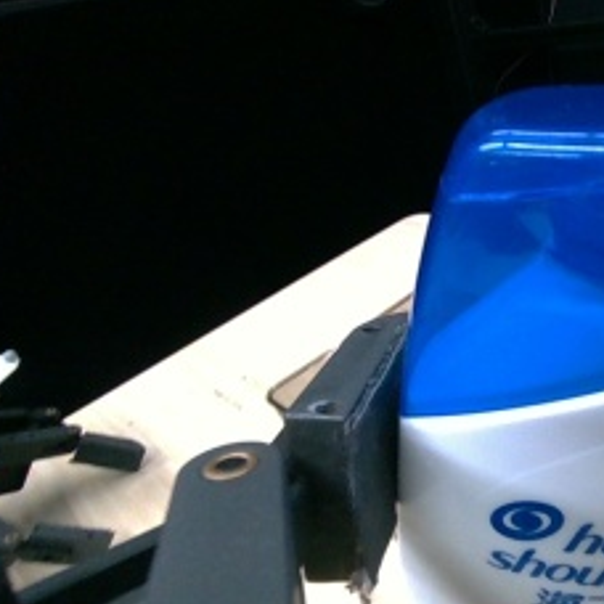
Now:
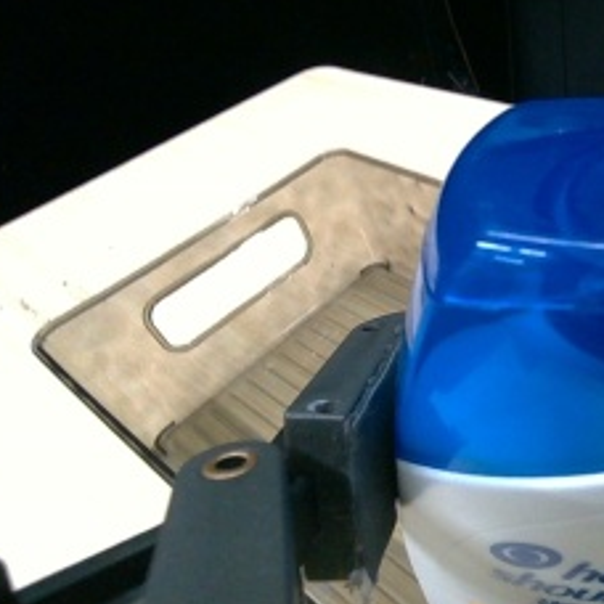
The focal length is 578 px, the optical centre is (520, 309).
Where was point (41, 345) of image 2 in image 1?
[273, 398]
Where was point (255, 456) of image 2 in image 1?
on the gripper
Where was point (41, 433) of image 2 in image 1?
hidden
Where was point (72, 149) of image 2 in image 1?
[213, 287]
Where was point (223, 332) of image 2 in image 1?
hidden
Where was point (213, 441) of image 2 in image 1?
hidden
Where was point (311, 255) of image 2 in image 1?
hidden
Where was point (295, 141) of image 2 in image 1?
[403, 270]
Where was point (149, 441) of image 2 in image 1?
hidden
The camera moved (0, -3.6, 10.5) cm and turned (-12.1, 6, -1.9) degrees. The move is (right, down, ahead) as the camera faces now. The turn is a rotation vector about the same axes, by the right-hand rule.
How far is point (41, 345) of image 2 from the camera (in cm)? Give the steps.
Same point in image 1: (273, 398)
Lens distortion: too large to triangulate
Depth ≈ 20.8 cm
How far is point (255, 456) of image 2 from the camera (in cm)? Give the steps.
Same point in image 1: it moves with the camera, so can't triangulate
Depth ≈ 6.7 cm
